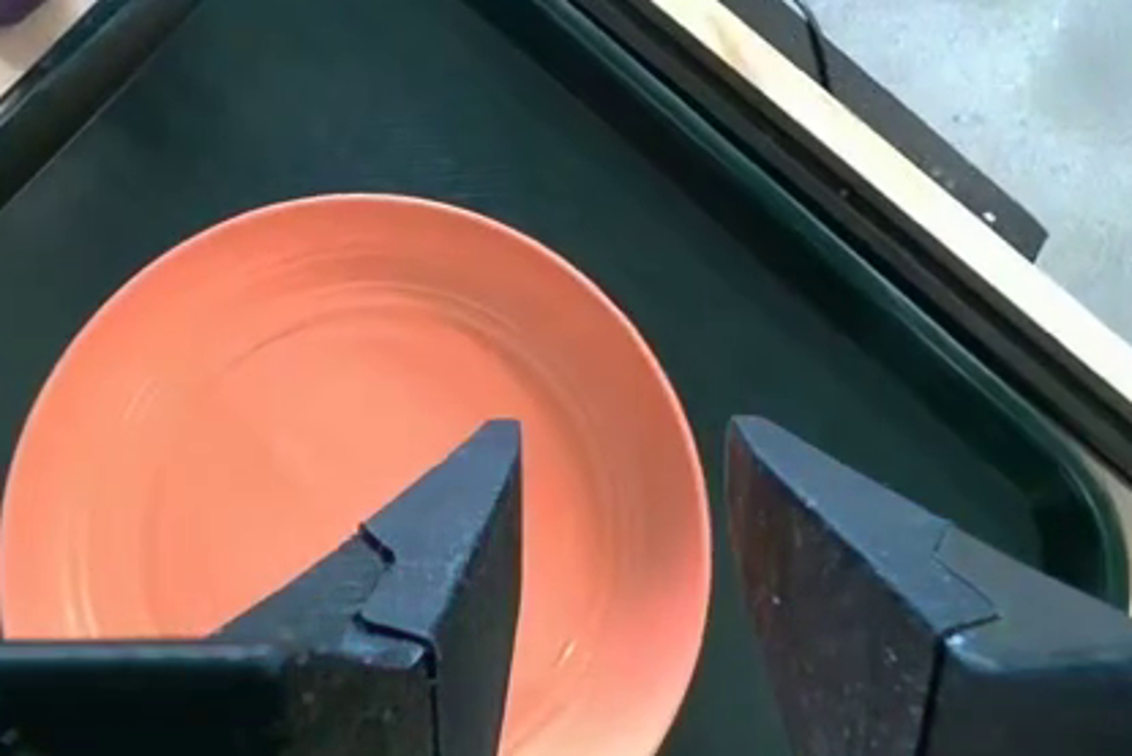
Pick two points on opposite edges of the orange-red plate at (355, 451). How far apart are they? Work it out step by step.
Real size ≈ 24.3 cm
Opposite edges: (56, 368), (710, 571)
Size in the image = √((710 - 56)² + (571 - 368)²) = 685 px
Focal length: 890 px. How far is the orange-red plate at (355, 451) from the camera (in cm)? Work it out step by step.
Distance from the camera = focal length · real size / size in the image = 890 · 24.3 / 685 = 31.6 cm
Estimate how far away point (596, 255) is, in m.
0.353
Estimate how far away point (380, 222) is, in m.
0.324
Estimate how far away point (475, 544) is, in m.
0.071
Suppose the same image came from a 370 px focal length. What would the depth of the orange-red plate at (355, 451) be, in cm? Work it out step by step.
Distance from the camera = focal length · real size / size in the image = 370 · 24.3 / 685 = 13.1 cm
